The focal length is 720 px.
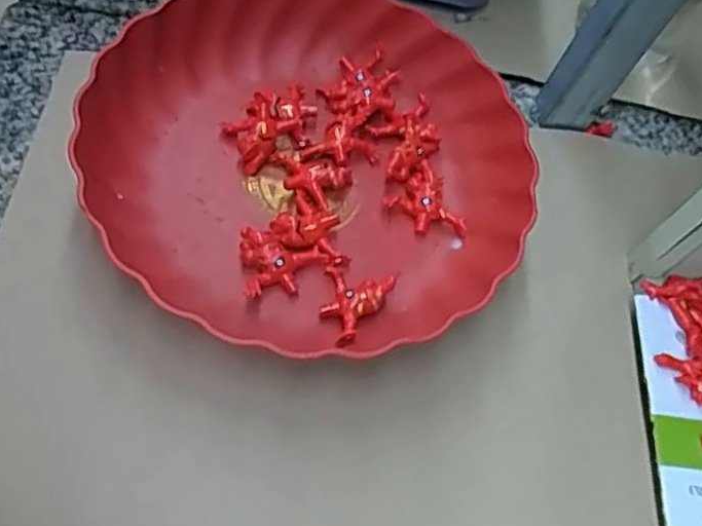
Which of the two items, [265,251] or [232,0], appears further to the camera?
[232,0]

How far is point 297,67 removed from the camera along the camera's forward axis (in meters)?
0.482

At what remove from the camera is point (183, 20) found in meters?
0.434

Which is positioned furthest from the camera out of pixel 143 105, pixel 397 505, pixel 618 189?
pixel 618 189

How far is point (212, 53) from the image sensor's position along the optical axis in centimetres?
45.5

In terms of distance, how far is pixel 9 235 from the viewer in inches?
14.84

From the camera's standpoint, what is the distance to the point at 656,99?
0.523 m

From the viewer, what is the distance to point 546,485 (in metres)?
0.366

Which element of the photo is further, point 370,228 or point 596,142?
point 596,142

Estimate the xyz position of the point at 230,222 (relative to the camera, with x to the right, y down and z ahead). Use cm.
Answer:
(-6.9, -2.3, 40.8)

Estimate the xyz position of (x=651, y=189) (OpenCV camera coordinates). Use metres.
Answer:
(0.198, -0.049, 0.483)

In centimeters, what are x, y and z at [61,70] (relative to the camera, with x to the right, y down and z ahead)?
(-18.3, -12.2, 44.0)

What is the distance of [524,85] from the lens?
1.676 ft

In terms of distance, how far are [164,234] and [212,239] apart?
2.6cm

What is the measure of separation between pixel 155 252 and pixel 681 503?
296 mm

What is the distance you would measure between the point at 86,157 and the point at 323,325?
0.152 metres

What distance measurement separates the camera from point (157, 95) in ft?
1.417

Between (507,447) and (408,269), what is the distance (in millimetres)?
108

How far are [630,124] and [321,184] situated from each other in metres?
0.236

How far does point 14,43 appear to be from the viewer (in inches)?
17.43

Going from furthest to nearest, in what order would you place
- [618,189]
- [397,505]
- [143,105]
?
[618,189] > [143,105] > [397,505]

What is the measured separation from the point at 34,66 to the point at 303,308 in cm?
23.3

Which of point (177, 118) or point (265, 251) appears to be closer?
point (265, 251)
